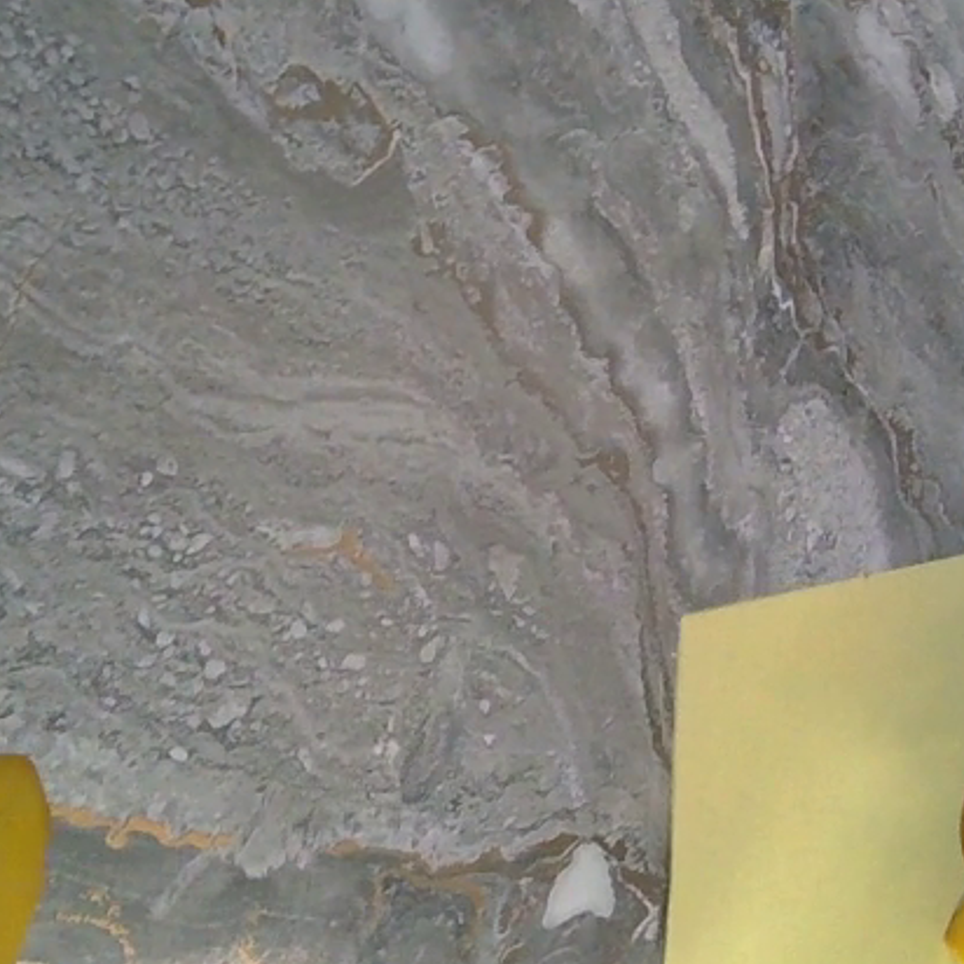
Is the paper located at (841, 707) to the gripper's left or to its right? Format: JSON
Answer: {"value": "right"}
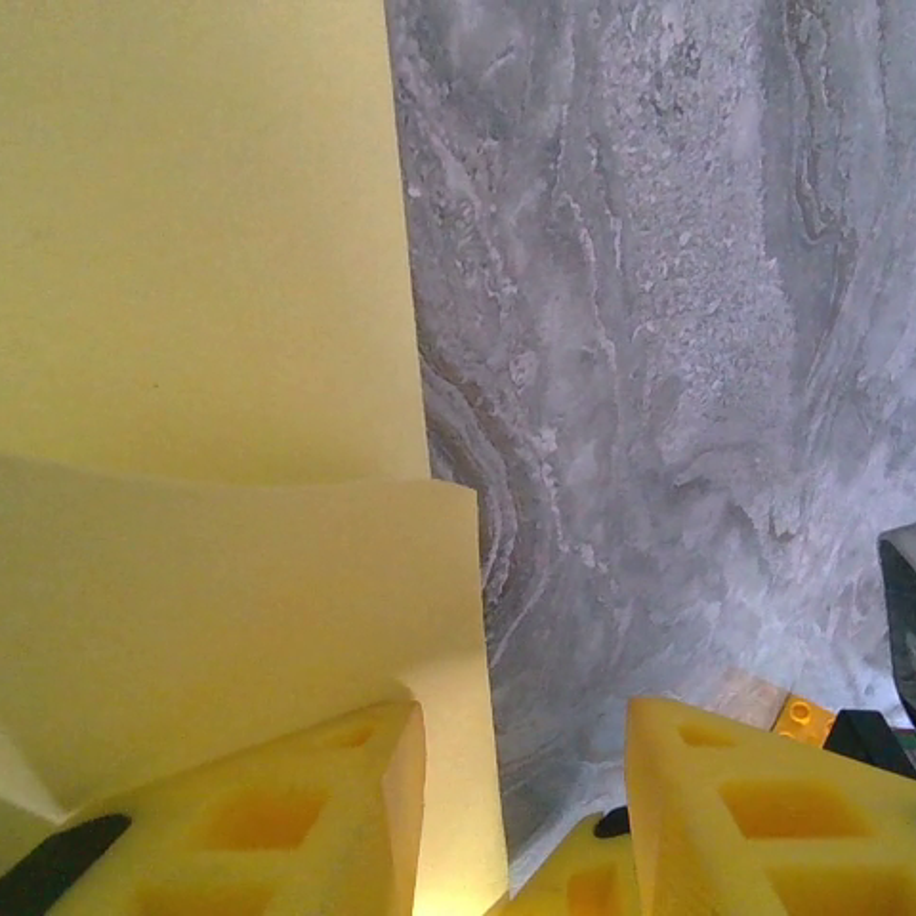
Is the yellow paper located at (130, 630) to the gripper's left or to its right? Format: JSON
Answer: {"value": "left"}
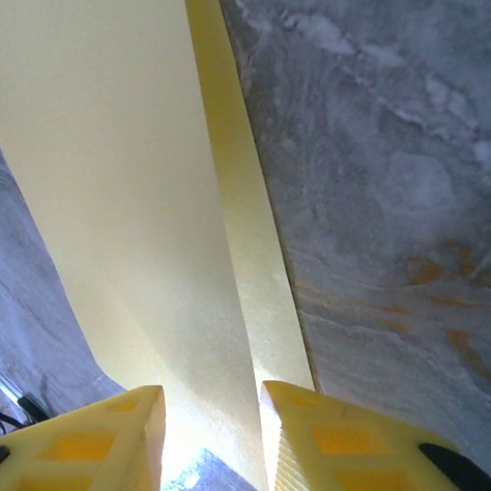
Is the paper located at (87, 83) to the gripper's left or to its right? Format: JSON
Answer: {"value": "left"}
